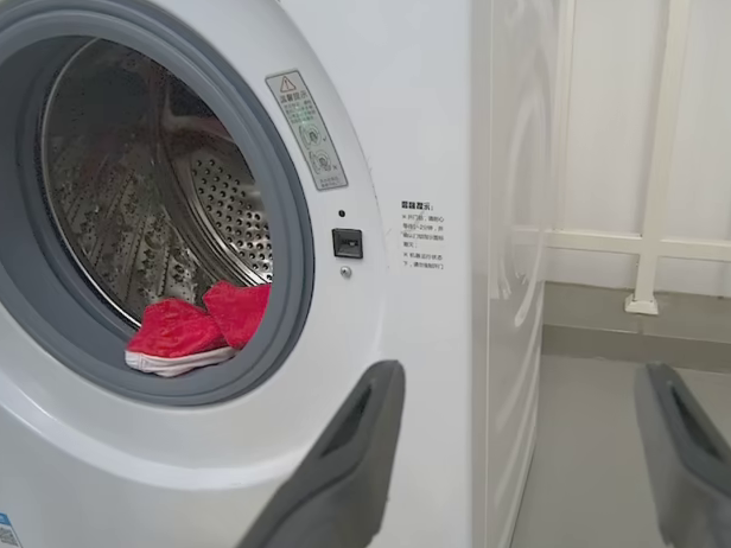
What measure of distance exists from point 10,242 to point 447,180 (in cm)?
42.6

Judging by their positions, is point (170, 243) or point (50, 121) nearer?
point (50, 121)

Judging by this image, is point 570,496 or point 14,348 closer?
point 14,348

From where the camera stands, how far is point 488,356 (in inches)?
17.63

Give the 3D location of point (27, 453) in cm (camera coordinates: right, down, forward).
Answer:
(-32.1, 17.5, 63.5)

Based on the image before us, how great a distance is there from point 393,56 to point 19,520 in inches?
25.00

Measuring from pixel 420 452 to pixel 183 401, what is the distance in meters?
0.226

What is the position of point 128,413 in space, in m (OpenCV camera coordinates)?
(-0.213, 0.129, 0.589)

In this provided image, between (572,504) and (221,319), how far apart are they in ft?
1.689

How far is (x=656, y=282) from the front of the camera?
1.211m

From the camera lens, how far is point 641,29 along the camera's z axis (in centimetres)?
100.7

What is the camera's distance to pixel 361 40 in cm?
36.3

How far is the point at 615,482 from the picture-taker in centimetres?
77.1

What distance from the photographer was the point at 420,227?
0.389 metres

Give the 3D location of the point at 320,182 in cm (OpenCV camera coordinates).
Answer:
(-3.0, -6.5, 42.8)

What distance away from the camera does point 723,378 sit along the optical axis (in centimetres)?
97.6

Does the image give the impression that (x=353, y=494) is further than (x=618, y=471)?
No

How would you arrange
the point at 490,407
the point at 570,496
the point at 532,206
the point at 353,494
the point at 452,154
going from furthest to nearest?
1. the point at 570,496
2. the point at 532,206
3. the point at 490,407
4. the point at 452,154
5. the point at 353,494

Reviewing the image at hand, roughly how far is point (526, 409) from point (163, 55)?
515 mm

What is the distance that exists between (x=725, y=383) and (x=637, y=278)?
0.269 meters

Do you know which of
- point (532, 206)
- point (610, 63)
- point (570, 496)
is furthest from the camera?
point (610, 63)

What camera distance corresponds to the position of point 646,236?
1.077 metres

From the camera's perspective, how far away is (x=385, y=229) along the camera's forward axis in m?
0.399
